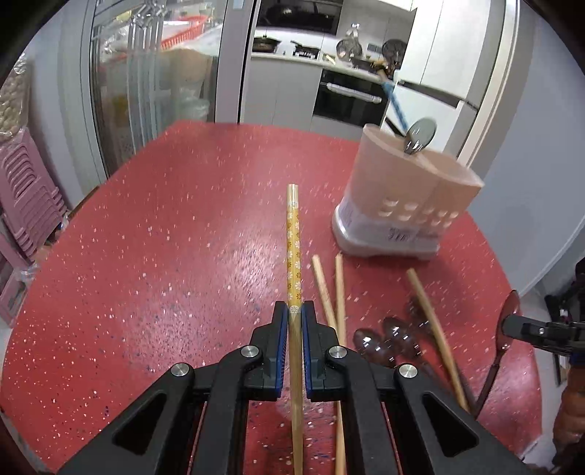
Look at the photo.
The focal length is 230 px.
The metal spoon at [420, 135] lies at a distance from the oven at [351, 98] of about 180.0 cm.
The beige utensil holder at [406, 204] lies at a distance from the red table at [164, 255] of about 26.5 cm.
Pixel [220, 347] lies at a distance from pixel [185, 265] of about 9.6 cm.
